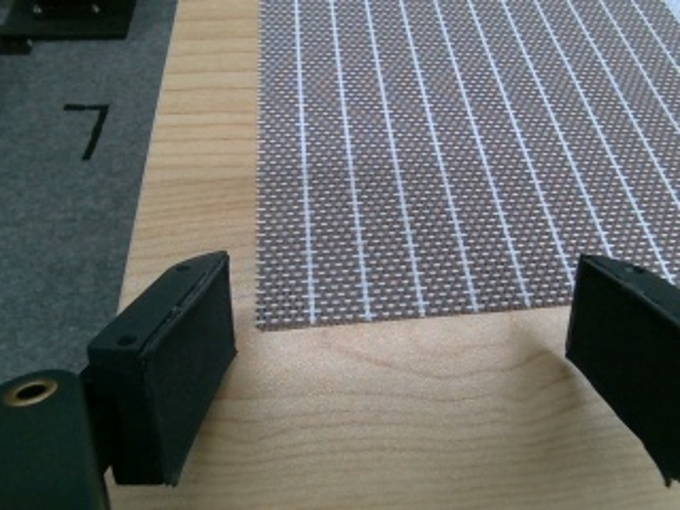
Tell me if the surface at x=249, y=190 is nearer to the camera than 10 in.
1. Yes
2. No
1. Yes
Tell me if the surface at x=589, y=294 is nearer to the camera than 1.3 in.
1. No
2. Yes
1. No
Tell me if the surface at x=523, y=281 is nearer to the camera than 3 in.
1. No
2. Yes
1. No
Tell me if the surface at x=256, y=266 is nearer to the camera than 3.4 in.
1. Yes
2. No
2. No
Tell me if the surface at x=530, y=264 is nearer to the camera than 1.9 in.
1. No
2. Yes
1. No
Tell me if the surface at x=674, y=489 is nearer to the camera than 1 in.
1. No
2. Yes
1. No
